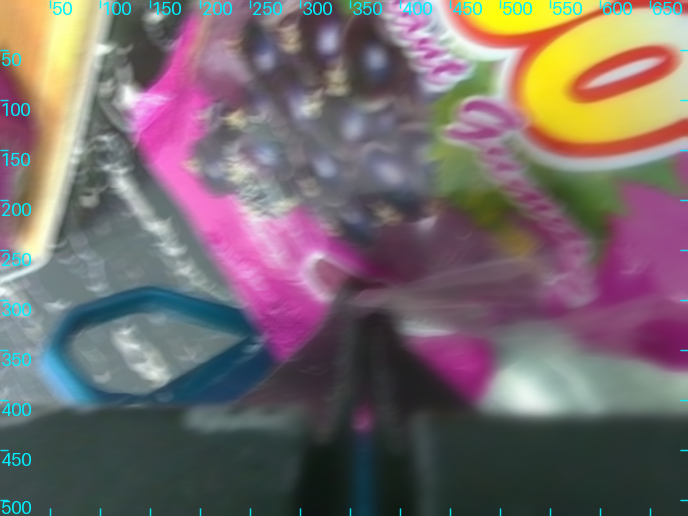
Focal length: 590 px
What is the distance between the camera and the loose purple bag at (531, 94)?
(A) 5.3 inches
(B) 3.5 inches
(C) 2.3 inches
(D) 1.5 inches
B
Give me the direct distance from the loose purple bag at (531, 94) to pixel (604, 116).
0.4 inches.
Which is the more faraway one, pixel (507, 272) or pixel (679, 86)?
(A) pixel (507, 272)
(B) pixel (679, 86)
A
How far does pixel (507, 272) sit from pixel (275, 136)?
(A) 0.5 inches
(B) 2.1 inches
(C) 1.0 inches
B
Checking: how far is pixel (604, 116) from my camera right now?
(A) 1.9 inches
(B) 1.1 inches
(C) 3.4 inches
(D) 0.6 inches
C
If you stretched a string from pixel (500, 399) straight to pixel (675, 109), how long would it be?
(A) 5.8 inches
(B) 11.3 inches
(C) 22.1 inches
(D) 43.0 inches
A
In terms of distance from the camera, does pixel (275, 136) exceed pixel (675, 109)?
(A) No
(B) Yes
B
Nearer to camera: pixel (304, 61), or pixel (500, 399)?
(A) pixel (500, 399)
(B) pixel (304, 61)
B
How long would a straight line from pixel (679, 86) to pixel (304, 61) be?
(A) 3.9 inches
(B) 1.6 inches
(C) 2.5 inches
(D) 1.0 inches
C
